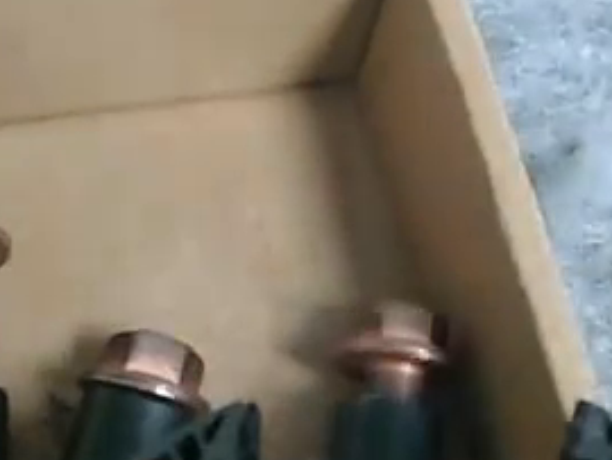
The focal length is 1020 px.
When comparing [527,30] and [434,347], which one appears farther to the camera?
[527,30]

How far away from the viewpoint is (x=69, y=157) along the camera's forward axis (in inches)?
7.53

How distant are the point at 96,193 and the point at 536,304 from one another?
0.281 ft

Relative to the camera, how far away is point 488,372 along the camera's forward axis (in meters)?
0.161

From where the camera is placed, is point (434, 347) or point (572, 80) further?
point (572, 80)

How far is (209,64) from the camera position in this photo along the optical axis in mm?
186

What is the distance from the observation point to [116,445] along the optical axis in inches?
5.99

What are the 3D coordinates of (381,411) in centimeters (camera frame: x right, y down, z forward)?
(1.2, 2.9, 16.1)

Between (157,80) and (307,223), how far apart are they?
3.8 centimetres

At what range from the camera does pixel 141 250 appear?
0.605 feet

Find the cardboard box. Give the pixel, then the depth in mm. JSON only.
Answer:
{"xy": [51, 37], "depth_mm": 173}

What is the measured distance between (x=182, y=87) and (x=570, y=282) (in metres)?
0.081

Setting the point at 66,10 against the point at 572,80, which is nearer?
the point at 66,10

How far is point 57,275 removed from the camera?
0.181 metres

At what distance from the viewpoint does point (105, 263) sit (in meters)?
0.183

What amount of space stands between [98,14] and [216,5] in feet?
0.064

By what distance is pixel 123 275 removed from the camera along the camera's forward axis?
182 millimetres

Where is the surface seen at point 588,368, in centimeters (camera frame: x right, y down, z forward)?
(3.9, 1.9, 14.1)
